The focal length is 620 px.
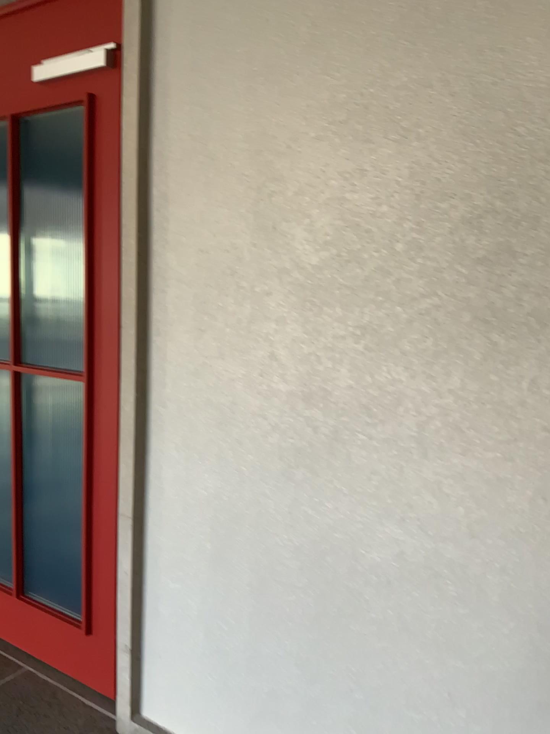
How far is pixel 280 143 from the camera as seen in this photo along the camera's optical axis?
152cm

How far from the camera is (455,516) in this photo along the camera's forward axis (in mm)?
1354

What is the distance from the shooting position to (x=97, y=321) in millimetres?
1978

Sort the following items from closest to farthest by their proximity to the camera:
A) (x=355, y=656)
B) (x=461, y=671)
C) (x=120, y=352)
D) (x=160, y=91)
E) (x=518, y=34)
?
(x=518, y=34)
(x=461, y=671)
(x=355, y=656)
(x=160, y=91)
(x=120, y=352)

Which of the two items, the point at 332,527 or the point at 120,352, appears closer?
the point at 332,527

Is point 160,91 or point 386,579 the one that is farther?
point 160,91

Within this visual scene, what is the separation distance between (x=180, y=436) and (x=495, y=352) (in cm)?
92

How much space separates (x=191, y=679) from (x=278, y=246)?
1284mm

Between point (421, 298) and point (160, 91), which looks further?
point (160, 91)

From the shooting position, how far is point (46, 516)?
2.47 metres

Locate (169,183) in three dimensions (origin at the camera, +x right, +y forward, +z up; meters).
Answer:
(-0.30, 1.73, 0.51)

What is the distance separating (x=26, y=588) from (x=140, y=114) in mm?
1946

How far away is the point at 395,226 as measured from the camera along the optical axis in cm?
138

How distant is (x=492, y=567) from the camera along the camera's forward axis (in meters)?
1.32

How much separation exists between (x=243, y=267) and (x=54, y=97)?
3.19 ft

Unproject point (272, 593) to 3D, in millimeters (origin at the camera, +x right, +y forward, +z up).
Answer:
(-11, 1643, -610)

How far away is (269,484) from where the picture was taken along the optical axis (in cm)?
162

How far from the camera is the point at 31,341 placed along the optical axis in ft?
7.48

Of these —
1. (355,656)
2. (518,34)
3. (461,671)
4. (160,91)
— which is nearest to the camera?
(518,34)

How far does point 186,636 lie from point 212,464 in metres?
0.54

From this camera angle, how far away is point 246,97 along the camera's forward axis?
5.12ft

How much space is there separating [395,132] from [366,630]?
117 centimetres

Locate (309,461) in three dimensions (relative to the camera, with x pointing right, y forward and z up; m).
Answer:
(0.08, 1.55, -0.24)
